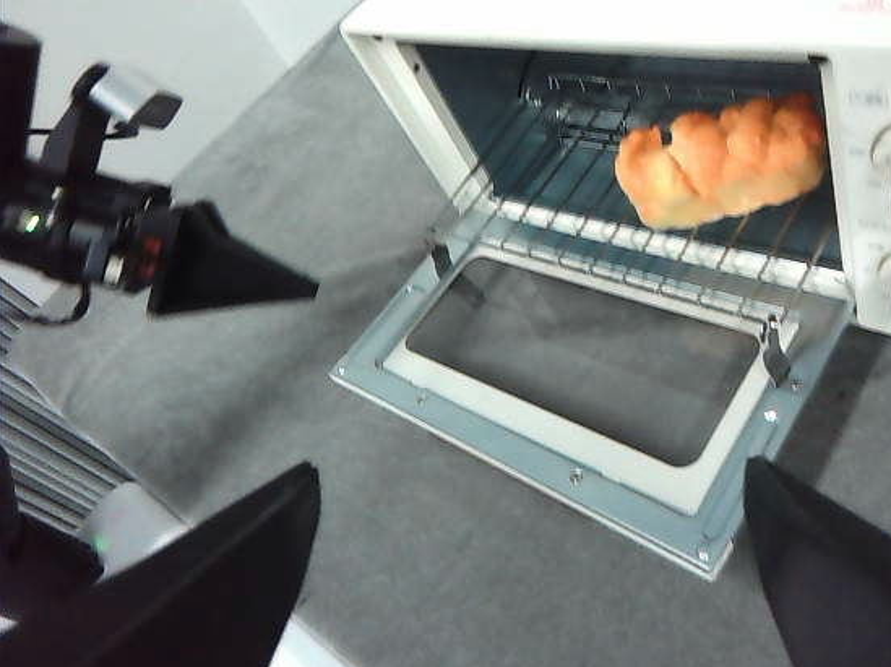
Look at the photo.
Q1. For someone facing the lens head-on, which arm, left or right, could reach the oven at pixel [602, 354] without crossing their body?
A1. left

Q2. Suppose the robot spins its wrist half a turn around the camera's viewing axis. Would the bread at pixel [747, 159] then appear right or left of the oven at pixel [602, 354]?
A2. left

Q3. With the camera turning rightward, would whatever is at the centre of the current view leave the shot earlier or later than the bread at pixel [747, 159]?
A3. earlier

